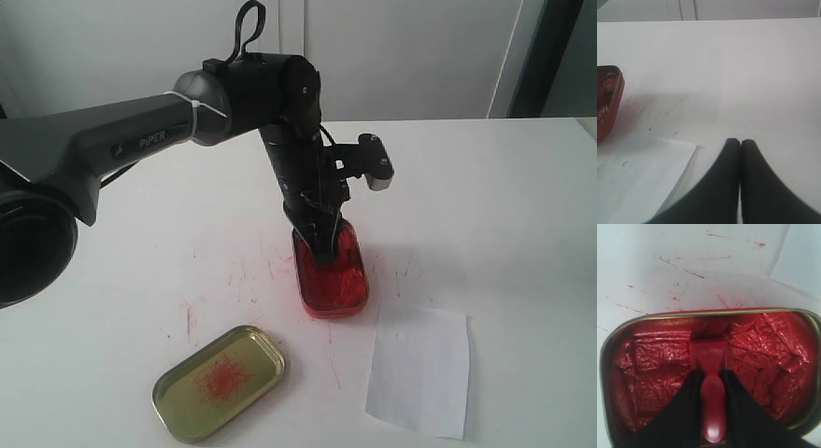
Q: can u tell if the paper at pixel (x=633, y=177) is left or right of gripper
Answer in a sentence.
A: For alignment with the paper at pixel (x=633, y=177), the direction of travel is left.
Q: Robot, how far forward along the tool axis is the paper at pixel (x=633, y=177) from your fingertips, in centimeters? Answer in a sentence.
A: Along where the gripper points, the separation between its tips and the paper at pixel (x=633, y=177) is 15.5 centimetres.
